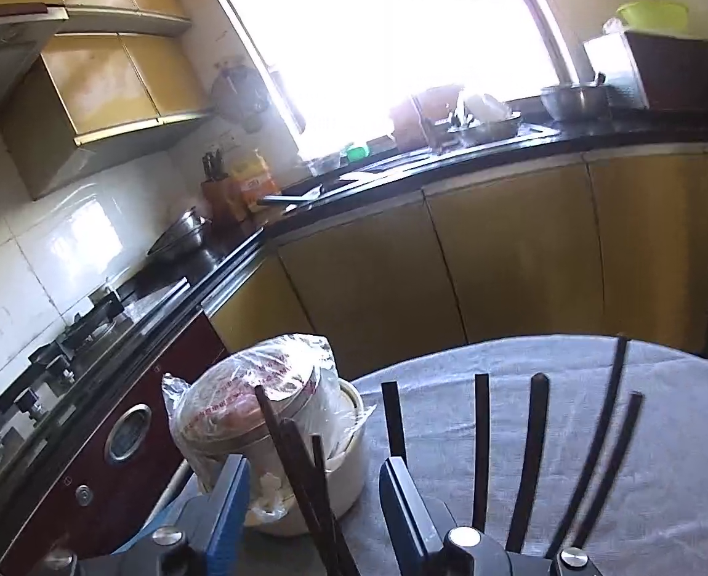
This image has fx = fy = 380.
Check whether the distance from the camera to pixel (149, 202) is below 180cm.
Yep
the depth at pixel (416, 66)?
129.6cm
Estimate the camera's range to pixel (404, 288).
100.9cm
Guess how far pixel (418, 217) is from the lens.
91.9cm
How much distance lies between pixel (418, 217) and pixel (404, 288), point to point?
20.1cm
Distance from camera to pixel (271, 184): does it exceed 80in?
Nope
